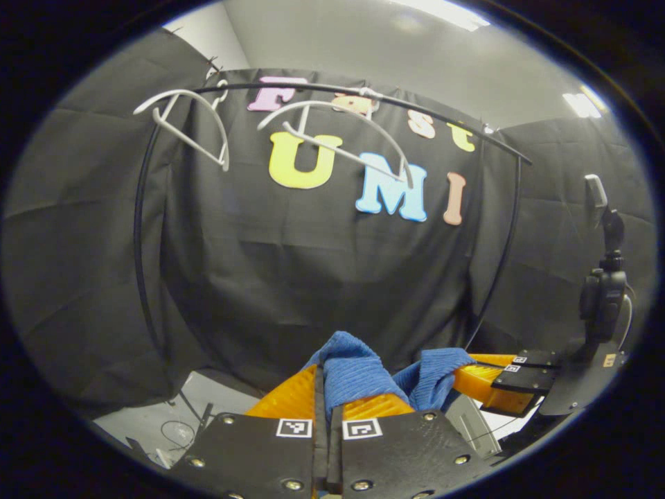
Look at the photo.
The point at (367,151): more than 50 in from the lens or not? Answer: No.
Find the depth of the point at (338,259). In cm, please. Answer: Close to 88.7 cm.
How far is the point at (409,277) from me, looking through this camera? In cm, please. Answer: Roughly 94.3 cm.
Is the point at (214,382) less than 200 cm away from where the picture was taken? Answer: Yes.
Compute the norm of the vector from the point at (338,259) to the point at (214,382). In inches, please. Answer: About 40.7 in apart.
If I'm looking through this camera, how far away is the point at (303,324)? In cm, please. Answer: It's roughly 89.5 cm from the lens.
